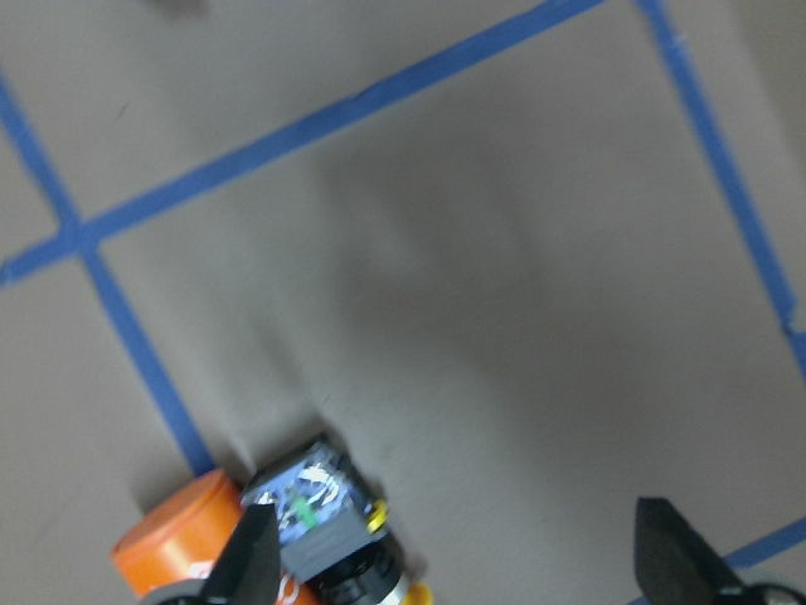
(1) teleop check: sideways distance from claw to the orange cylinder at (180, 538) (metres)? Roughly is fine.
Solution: left: 0.10 metres
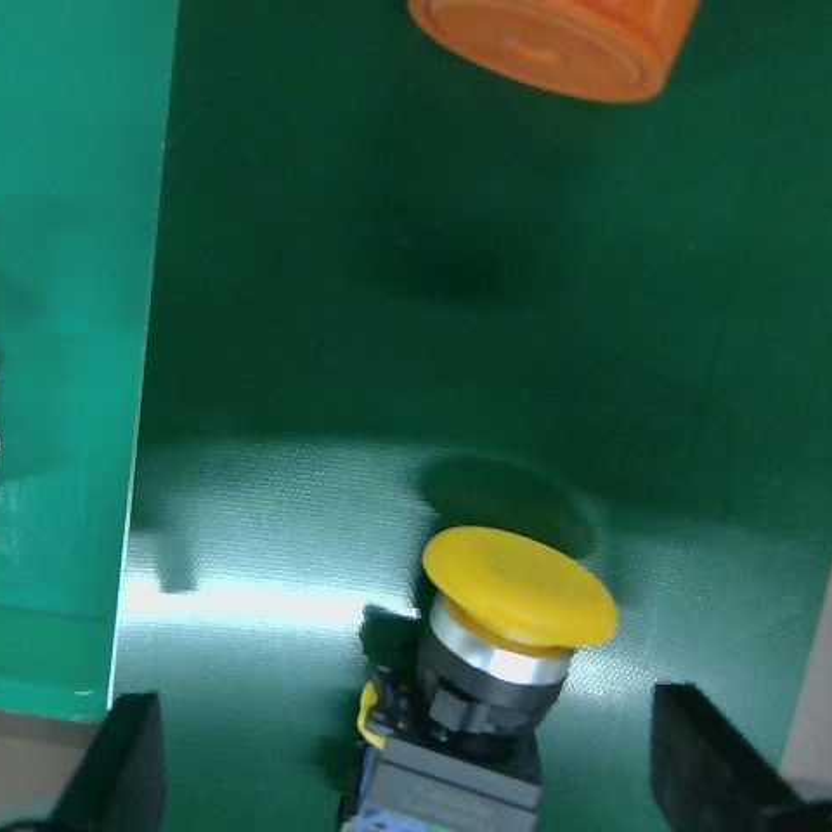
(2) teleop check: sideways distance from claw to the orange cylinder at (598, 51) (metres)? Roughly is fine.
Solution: right: 0.03 metres
